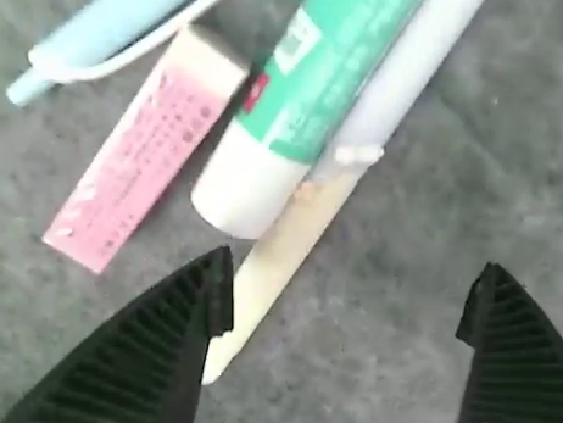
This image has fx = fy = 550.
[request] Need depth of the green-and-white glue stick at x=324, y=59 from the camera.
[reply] Relative to the camera, the green-and-white glue stick at x=324, y=59 sits at a depth of 10.9 centimeters.
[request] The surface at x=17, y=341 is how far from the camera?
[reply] Looking through the camera, the surface at x=17, y=341 is about 16.0 centimeters away.
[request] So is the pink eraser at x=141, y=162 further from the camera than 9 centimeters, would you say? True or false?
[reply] true
